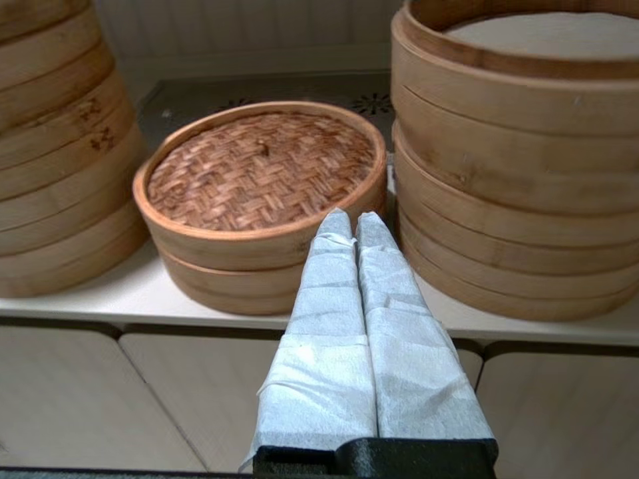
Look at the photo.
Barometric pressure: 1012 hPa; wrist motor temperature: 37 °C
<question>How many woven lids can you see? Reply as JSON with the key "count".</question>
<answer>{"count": 1}</answer>
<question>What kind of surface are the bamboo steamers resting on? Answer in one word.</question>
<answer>Counter</answer>
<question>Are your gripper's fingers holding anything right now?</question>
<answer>No, my gripper's fingers are closed together with nothing between them.</answer>
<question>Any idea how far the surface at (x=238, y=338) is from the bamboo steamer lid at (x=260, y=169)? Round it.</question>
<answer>approx. 0.19 m</answer>
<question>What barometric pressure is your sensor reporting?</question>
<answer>My sensor is reporting a barometric pressure of 1012 hPa.</answer>
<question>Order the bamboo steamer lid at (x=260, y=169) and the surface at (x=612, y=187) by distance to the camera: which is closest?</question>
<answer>the surface at (x=612, y=187)</answer>
